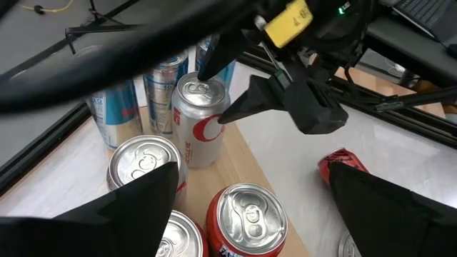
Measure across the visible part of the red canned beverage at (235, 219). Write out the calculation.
Actual size ≈ 6.1 cm
Opposite edges: (206, 219), (286, 219)
Size in pixels = 286 − 206 = 80 px
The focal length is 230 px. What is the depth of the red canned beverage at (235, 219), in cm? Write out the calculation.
Depth = focal length × actual size / size in pixels = 230 × 6.1 / 80 = 17.5 cm
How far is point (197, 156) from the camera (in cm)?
29.9
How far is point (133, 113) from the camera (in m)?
0.268
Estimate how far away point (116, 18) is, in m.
2.134
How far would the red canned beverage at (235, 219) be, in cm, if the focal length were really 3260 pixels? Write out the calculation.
Depth = focal length × actual size / size in pixels = 3260 × 6.1 / 80 = 248.6 cm
